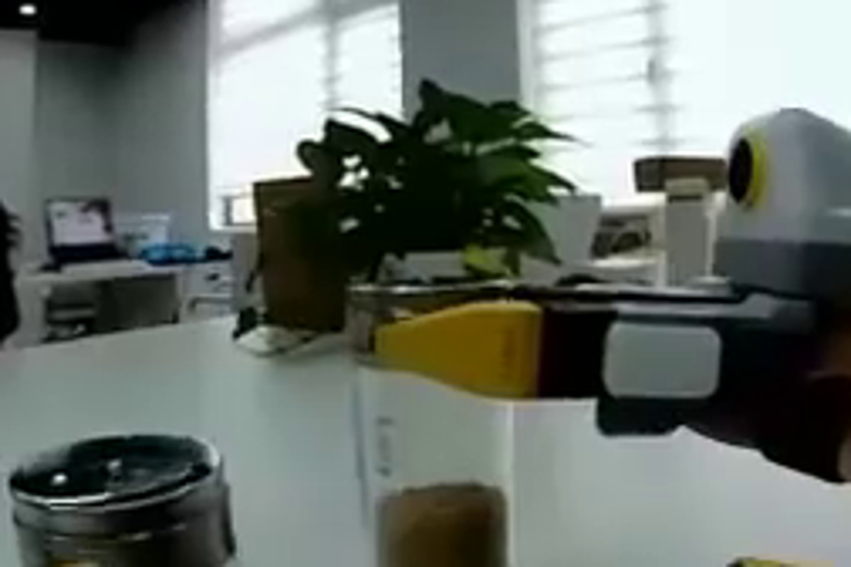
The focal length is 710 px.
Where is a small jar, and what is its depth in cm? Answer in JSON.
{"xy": [437, 447], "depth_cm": 21.3}
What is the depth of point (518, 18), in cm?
271.2
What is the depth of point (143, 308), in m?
3.122
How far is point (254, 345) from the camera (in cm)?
101.2
